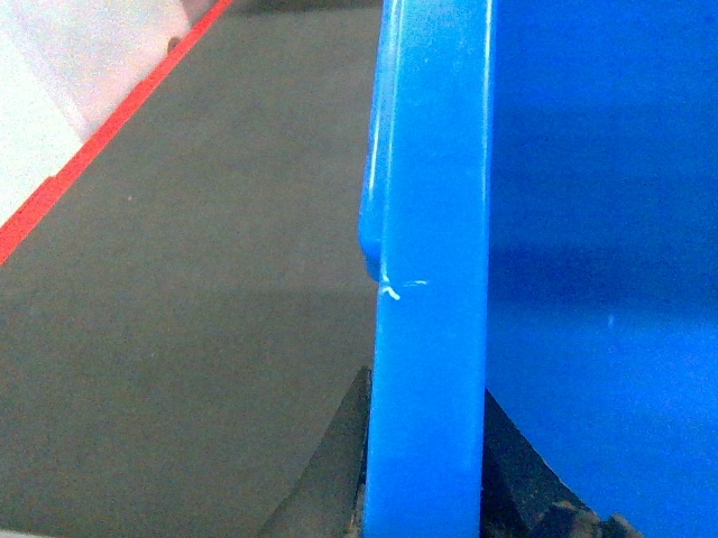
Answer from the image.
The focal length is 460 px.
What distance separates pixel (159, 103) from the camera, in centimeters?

Around 77.4 cm

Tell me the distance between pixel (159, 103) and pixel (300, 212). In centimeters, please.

Around 42.2 cm

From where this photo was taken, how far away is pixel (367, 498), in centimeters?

Around 6.6 cm

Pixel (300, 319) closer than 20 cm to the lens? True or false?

False

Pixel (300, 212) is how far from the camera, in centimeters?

Around 54.6 cm

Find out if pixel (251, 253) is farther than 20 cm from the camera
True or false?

True

